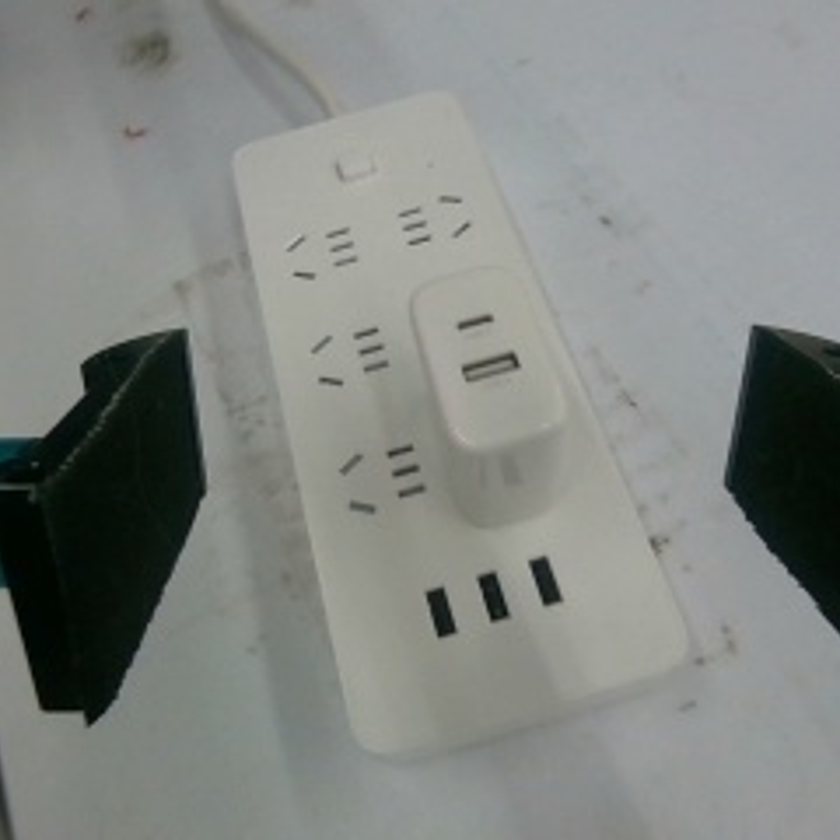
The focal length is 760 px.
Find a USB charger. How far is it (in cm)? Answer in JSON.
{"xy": [488, 404], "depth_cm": 16.4}
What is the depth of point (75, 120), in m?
0.342
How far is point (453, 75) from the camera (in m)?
0.326
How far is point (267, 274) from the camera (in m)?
0.250
